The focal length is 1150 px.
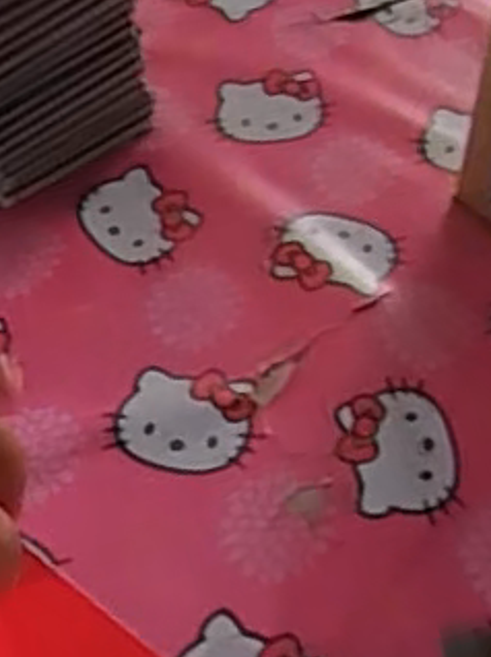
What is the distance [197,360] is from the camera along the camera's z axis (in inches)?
29.18

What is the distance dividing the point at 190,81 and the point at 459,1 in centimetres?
24.1

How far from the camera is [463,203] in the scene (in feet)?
2.652

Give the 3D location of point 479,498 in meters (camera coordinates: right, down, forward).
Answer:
(0.139, 0.100, 0.692)

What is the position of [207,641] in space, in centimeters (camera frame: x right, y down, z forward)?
(-2.1, 16.8, 63.9)

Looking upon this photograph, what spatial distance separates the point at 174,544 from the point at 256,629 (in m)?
0.066

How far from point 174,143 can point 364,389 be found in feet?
0.815

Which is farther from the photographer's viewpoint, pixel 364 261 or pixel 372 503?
pixel 364 261

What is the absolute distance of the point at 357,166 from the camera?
835 millimetres

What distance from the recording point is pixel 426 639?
64.1 cm

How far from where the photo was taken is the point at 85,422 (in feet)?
2.341

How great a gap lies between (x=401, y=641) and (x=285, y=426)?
0.473 ft

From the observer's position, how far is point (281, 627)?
0.648 m

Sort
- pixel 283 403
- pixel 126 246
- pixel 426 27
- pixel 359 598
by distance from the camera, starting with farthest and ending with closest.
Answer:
pixel 426 27 → pixel 126 246 → pixel 283 403 → pixel 359 598

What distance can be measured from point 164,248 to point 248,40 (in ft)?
0.724

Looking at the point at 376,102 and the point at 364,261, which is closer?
the point at 364,261

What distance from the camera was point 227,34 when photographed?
91.6 cm

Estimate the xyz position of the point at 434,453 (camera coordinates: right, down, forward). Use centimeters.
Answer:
(11.5, 7.5, 70.7)

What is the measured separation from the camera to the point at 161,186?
0.825 metres

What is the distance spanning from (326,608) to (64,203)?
1.118 feet

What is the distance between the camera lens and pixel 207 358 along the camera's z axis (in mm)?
742

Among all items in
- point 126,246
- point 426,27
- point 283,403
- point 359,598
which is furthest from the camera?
point 426,27

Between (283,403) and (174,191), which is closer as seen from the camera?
(283,403)
